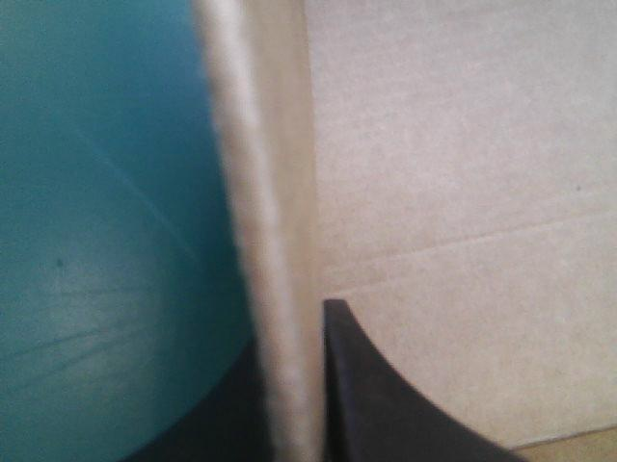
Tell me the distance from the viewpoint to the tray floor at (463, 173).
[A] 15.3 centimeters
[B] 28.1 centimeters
A
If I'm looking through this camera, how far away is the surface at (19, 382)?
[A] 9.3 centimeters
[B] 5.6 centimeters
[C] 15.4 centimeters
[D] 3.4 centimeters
C
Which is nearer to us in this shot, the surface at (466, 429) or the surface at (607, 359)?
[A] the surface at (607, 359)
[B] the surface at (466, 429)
B
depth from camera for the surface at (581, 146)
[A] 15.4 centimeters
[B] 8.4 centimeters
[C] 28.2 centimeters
A
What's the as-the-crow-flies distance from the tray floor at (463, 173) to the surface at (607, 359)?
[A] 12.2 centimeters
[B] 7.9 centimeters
B
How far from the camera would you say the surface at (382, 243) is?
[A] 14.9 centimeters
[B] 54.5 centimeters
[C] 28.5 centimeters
A
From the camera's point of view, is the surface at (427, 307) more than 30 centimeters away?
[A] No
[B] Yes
A
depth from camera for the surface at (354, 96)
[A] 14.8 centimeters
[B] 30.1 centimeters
A
